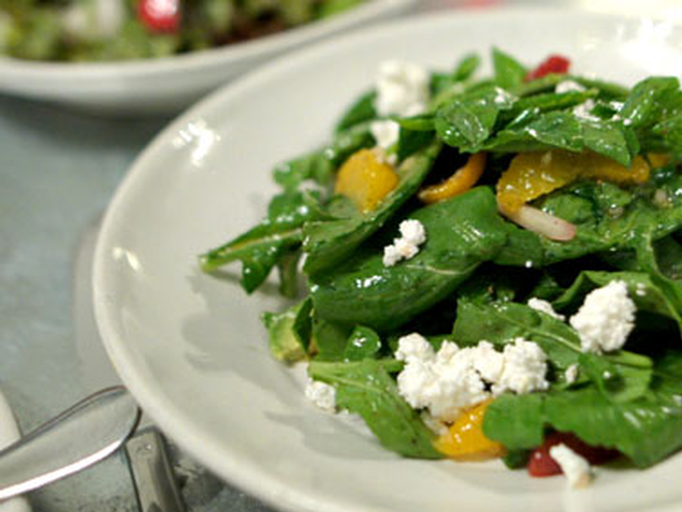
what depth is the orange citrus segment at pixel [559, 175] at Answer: 36.8 cm
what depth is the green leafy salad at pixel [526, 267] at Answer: 37.1 cm
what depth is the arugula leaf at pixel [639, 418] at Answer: 31.5 cm
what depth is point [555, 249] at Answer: 36.0 cm
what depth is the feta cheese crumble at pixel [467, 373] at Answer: 33.9 cm
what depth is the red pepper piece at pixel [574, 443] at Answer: 32.4 cm
